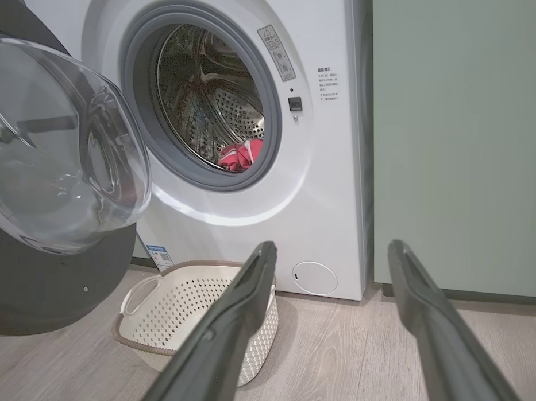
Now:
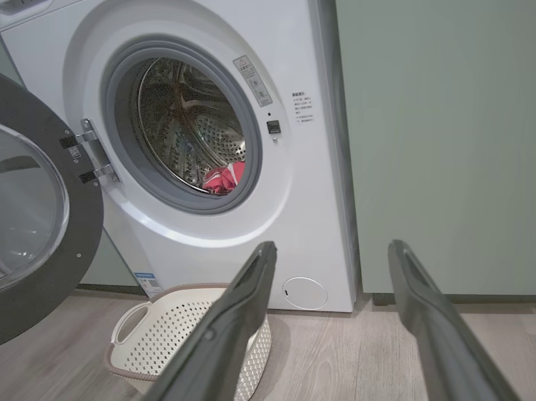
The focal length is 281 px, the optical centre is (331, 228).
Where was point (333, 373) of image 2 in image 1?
[338, 360]
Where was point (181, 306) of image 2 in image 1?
[190, 282]
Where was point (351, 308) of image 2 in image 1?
[360, 297]
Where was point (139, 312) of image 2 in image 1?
[149, 285]
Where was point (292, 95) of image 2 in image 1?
[317, 70]
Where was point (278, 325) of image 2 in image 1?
[285, 307]
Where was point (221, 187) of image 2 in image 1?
[237, 164]
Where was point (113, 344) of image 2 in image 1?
[122, 314]
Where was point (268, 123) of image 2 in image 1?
[290, 99]
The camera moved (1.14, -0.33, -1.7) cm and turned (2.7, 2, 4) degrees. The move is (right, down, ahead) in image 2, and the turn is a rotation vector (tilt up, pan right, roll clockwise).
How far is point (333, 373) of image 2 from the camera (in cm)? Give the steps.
In image 1: (338, 360)
Lens distortion: small
Without the rotation = (338, 360) rotated by (-2.7, -2, -4) degrees = (338, 376)
Parallax in x = 338 - 333 = 5 px, too small to triangulate
Depth by eye ~ 63.0 cm
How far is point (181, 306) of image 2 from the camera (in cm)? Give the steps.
In image 1: (190, 282)
Lens distortion: small
Without the rotation = (190, 282) rotated by (-2.7, -2, -4) degrees = (181, 307)
Parallax in y = 307 - 306 = 1 px, too small to triangulate
Depth by eye ~ 72.9 cm
